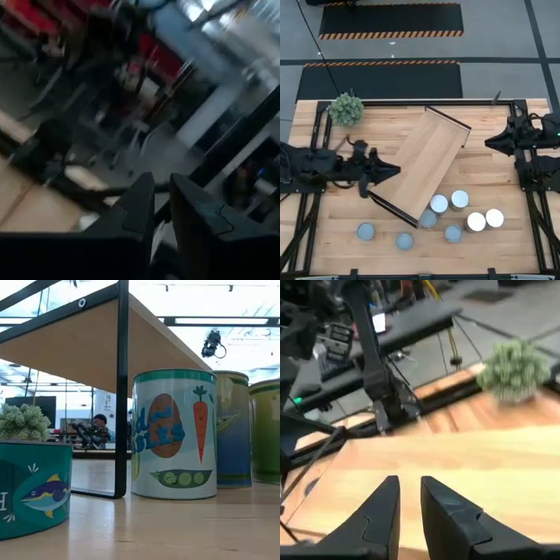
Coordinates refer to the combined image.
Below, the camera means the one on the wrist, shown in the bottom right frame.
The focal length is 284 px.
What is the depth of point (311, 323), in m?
0.376
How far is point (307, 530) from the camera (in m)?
0.378
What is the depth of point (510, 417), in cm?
64.3
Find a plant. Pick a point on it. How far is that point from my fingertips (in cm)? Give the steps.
Where the fingertips would meet: pixel (412, 486), depth ≈ 10.9 cm
Plant: pixel (511, 366), depth ≈ 58.9 cm
Forward = object depth - fingertip depth = 58.9 - 10.9 = 48.0 cm
Right of the fingertips ≈ 25.5 cm
Down from the fingertips ≈ -16.8 cm
Distance = √(forward² + right² + down²) = √(48.0² + 25.5² + (-16.8)²) = 56.9 cm
